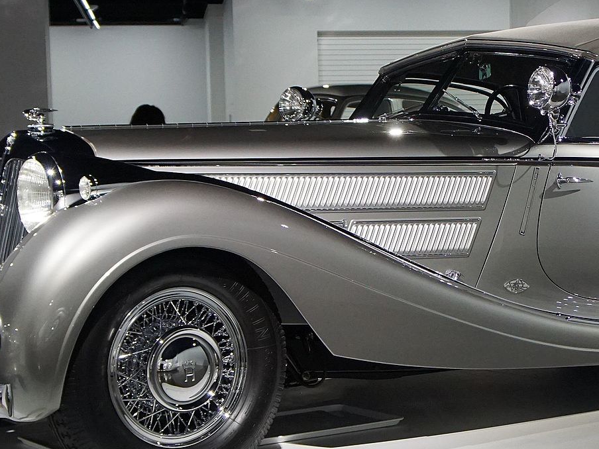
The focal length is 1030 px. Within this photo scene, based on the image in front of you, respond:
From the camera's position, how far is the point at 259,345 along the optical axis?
279 cm

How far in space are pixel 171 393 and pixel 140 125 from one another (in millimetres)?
974

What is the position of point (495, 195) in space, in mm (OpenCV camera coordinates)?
(653, -98, 3392)

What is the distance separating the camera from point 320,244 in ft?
9.20

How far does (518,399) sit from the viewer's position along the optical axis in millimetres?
3778

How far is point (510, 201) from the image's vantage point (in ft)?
11.2

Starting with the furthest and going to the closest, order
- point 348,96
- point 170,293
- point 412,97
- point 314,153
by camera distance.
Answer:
point 348,96 > point 412,97 > point 314,153 > point 170,293

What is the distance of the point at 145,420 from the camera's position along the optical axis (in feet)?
8.75

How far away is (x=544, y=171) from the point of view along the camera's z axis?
3440 millimetres

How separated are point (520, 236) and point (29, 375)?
170 centimetres

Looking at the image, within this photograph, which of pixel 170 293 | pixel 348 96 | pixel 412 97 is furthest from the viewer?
pixel 348 96

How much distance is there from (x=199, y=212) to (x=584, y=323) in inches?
53.0

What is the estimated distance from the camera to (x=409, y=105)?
4.29 meters

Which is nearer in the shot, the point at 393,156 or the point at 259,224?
the point at 259,224

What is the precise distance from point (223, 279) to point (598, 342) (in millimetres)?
1274

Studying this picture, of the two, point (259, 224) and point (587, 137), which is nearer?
point (259, 224)

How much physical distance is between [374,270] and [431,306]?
0.21 m

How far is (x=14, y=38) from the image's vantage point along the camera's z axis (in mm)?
14301

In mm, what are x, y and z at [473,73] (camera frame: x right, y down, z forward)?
(683, -593, 4022)

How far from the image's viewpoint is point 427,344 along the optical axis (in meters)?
2.94

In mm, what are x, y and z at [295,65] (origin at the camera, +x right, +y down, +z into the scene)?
(-46, -2007, 13141)

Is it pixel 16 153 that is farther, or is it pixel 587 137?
pixel 587 137

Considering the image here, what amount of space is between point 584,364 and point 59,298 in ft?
5.57
